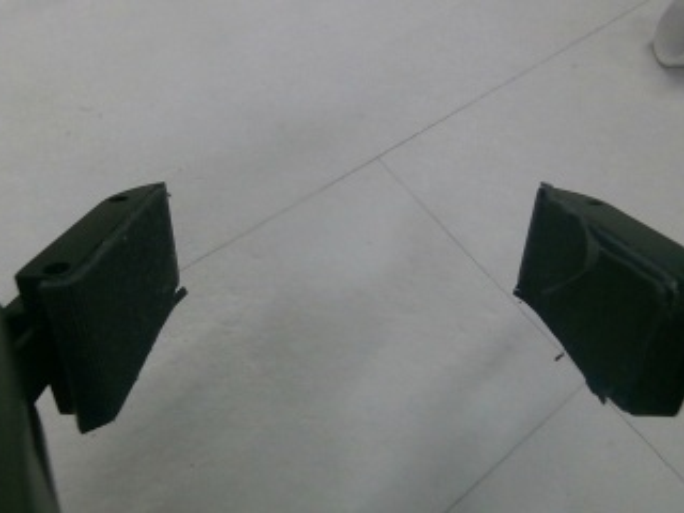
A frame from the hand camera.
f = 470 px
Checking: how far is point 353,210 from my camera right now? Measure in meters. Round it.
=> 0.15 m.
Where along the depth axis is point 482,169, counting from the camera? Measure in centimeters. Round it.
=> 16 cm.
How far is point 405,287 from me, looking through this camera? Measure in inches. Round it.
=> 5 in.
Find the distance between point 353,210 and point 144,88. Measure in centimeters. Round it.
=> 9 cm.
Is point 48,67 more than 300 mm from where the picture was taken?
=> No.
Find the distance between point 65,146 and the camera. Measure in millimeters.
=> 152 mm.
